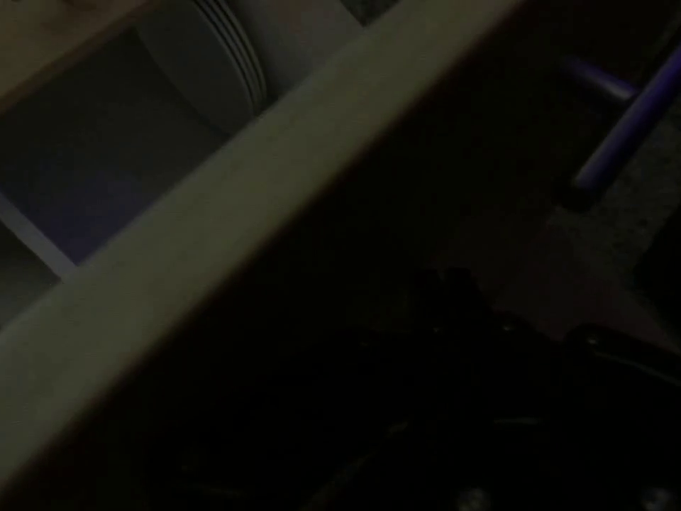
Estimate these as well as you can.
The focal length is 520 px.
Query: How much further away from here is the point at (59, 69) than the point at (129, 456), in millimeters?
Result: around 342 mm
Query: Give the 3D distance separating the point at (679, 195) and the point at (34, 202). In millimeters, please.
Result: around 1075 mm
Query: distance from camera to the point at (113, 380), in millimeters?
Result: around 83 mm
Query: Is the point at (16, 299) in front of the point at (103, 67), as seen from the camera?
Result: yes
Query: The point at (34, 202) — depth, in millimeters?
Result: around 602 mm
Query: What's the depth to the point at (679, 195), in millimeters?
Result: around 988 mm
